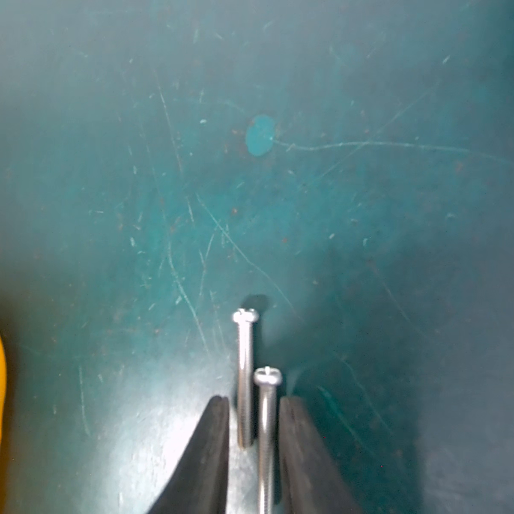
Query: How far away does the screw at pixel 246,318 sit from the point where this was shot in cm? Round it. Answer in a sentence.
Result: In camera coordinates, the screw at pixel 246,318 has a depth of 10 centimeters.
